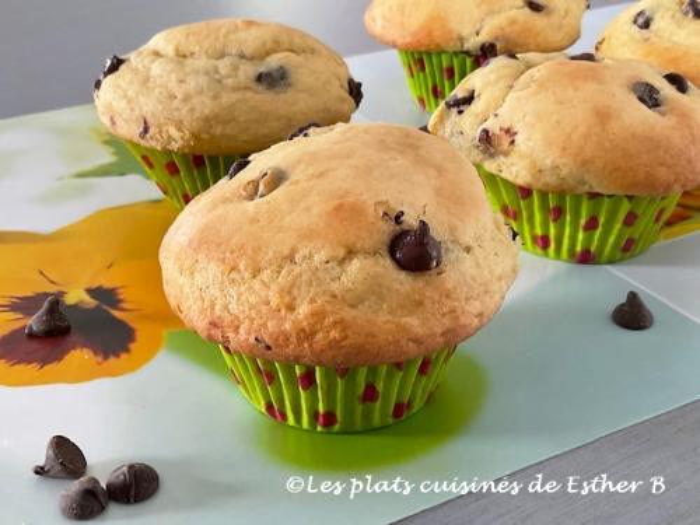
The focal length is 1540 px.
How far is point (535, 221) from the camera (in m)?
0.413
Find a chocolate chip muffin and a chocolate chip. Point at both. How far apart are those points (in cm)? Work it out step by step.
Chocolate chip muffin: pixel (342, 270), depth ≈ 32.3 cm
Chocolate chip: pixel (132, 483), depth ≈ 31.8 cm
Difference across the image ≈ 6.1 cm
Depth difference = 32.3 − 31.8 = 0.5 cm
Straight-line distance = √(difference across the image² + depth difference²) = √(6.1² + 0.5²) = 6.1 cm
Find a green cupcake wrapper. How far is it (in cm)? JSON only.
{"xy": [338, 391], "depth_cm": 33.5}
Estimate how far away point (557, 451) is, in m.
0.334
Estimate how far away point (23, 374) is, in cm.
36.0
